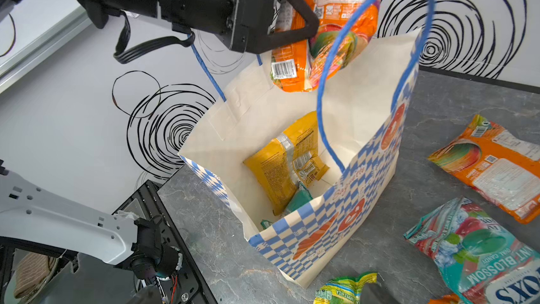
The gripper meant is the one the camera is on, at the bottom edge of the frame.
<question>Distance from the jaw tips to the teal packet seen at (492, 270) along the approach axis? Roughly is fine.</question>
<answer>13 cm.</answer>
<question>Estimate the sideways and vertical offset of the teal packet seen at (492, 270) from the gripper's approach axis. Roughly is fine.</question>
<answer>Right 31 cm and down 14 cm.</answer>
